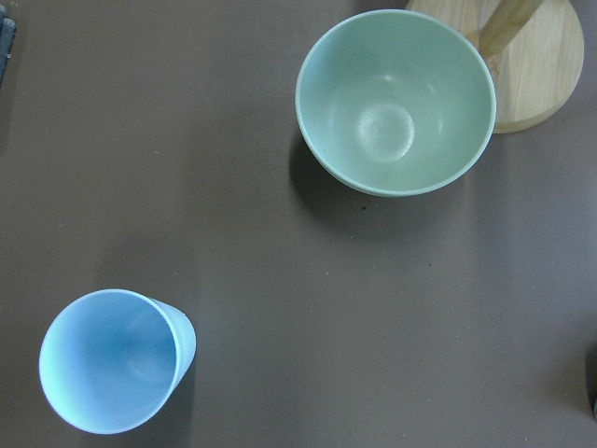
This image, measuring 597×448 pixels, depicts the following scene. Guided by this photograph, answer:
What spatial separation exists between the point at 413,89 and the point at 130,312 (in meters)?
0.267

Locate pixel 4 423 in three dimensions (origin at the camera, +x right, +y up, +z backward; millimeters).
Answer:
(-213, -145, -309)

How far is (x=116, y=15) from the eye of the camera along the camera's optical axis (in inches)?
14.43

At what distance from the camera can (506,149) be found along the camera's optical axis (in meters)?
0.343

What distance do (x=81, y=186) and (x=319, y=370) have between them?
232 millimetres

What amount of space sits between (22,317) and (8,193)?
98 mm

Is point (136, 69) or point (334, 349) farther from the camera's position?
point (136, 69)

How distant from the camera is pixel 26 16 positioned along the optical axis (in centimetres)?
36.7

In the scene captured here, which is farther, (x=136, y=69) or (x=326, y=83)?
(x=136, y=69)

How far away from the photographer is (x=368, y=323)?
1.048 feet

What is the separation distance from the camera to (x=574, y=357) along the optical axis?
1.031 ft

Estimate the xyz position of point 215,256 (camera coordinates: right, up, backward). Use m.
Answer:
(-0.065, -0.026, -0.329)

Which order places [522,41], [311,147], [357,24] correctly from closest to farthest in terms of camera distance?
[311,147] → [357,24] → [522,41]

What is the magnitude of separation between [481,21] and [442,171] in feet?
0.487

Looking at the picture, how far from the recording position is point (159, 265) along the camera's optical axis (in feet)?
1.076

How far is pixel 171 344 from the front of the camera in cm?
31.5

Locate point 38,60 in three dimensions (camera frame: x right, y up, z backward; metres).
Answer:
(-0.218, 0.136, -0.359)

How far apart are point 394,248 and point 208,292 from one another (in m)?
0.144

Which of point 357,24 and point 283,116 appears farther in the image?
point 283,116

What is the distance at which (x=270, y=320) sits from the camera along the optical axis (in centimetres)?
32.0

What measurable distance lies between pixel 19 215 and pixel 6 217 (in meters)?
0.010

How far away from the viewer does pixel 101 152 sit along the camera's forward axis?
0.344m

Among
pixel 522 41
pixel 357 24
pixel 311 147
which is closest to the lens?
pixel 311 147
